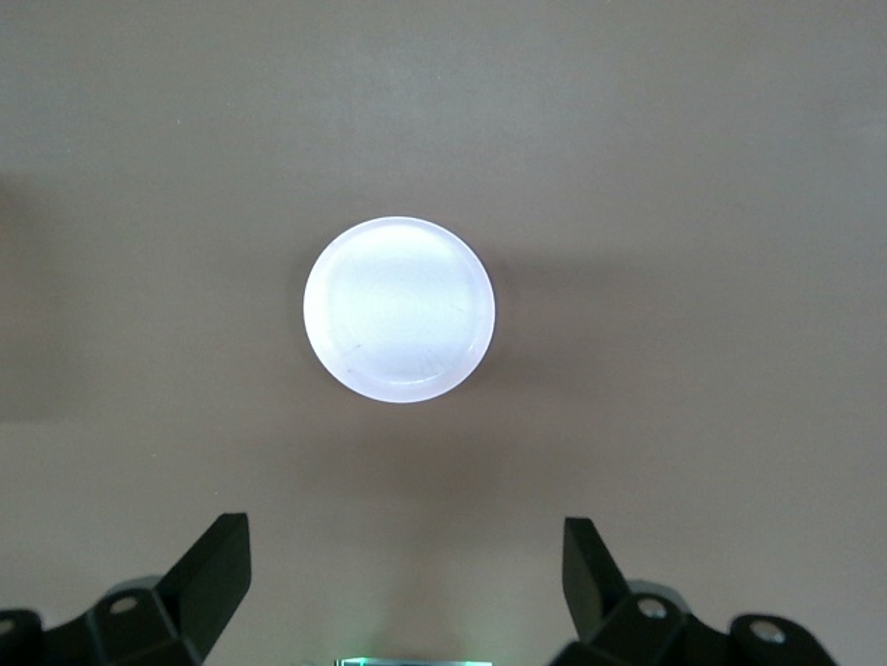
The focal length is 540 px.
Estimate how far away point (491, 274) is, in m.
0.526
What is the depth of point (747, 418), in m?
0.564
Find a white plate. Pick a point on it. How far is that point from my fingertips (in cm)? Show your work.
Where the fingertips would meet: at (411, 530), depth ≈ 16.4 cm
White plate: at (398, 292), depth ≈ 52.6 cm
Ahead = object depth - fingertip depth = 52.6 - 16.4 = 36.2 cm
Right of the fingertips ≈ -3.7 cm
Down from the fingertips ≈ -10.2 cm
Straight-line distance = sqrt(ahead^2 + right^2 + down^2) = sqrt(36.2^2 + (-3.7)^2 + (-10.2)^2) = 37.8 cm
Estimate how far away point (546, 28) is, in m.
0.466
